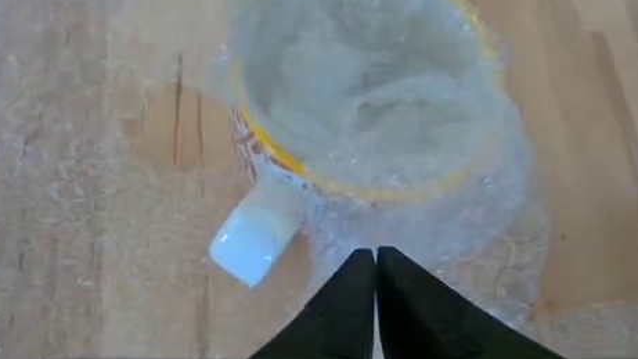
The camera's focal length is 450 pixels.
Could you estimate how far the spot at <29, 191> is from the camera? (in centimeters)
19.2 cm
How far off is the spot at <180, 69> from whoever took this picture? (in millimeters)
223 mm
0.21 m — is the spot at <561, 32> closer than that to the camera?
no
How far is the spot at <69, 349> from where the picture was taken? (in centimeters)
17.8 cm
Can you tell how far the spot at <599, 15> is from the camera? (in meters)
0.301 m
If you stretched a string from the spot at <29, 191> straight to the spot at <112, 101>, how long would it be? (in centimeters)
5.2 cm
